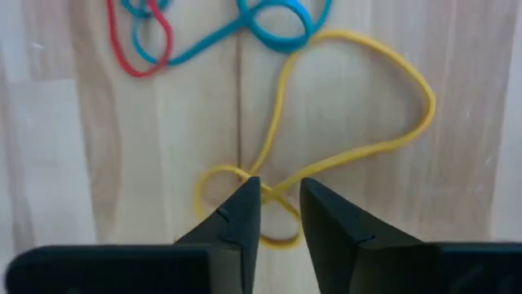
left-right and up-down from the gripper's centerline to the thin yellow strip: 0.5 centimeters to the left; 0.3 centimeters down
